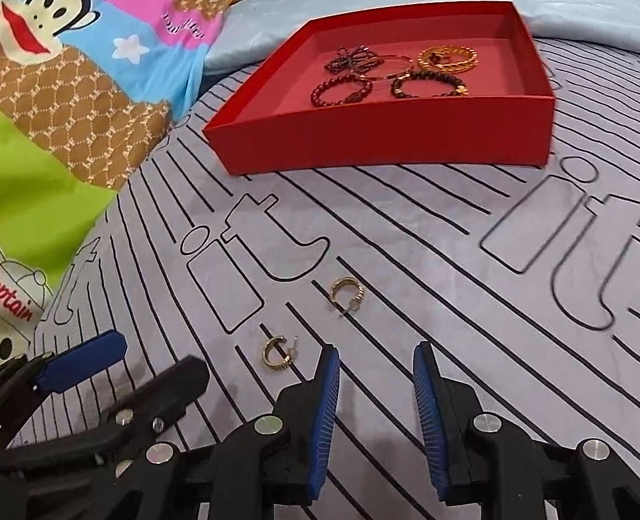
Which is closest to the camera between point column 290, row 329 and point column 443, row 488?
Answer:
point column 443, row 488
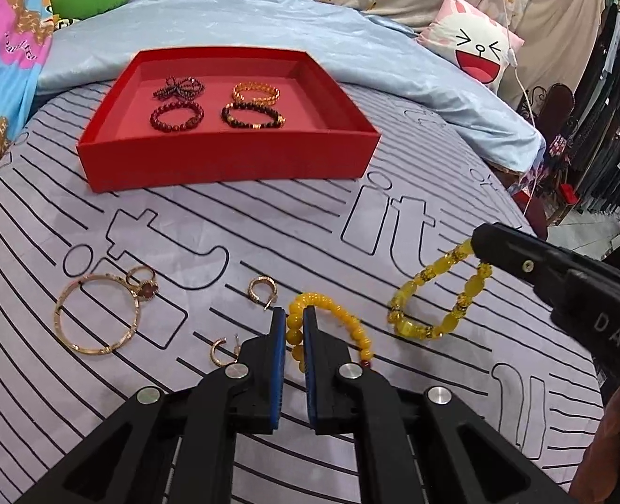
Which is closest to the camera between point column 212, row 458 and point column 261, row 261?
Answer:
point column 212, row 458
